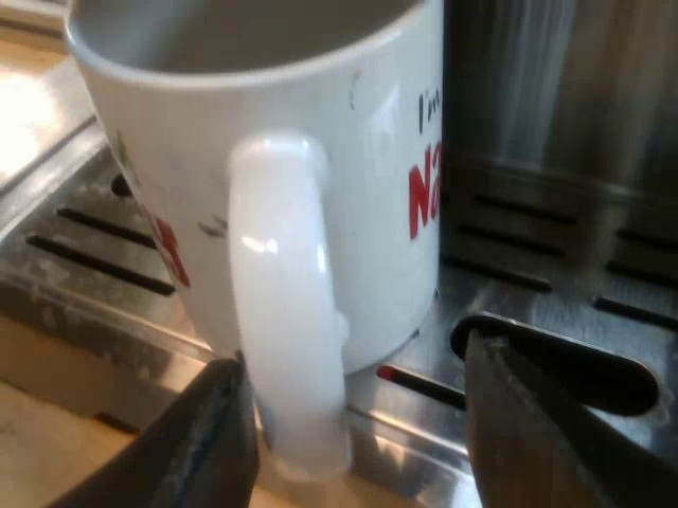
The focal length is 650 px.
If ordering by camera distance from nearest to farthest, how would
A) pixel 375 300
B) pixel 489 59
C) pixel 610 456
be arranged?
pixel 610 456, pixel 375 300, pixel 489 59

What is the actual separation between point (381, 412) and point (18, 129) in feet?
0.736

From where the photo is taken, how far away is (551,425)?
92mm

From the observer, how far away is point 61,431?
0.773ft

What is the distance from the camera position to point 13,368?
23.3 centimetres

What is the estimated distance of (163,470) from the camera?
8.6 centimetres

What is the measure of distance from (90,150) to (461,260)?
16.4 cm

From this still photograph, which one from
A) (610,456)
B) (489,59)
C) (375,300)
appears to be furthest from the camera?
(489,59)

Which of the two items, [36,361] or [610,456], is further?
[36,361]

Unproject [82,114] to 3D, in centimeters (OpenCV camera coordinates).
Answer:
(-12.2, -6.9, 30.0)

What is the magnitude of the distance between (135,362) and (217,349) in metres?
0.028

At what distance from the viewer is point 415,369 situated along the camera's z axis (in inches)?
7.29

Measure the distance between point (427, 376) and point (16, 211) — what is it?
172mm

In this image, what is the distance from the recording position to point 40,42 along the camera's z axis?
1.461ft

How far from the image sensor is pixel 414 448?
168 mm

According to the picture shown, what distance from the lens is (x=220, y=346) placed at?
0.618 feet

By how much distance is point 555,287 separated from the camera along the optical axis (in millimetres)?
202

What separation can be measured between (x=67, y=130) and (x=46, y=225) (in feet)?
0.228

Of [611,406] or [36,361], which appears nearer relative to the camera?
[611,406]

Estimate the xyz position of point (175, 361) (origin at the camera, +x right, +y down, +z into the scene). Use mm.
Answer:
(-52, 29, 196)

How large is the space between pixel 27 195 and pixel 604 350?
0.218 meters

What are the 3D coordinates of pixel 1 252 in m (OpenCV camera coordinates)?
(-0.123, -0.005, 0.232)

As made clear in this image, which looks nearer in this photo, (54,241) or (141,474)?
(141,474)
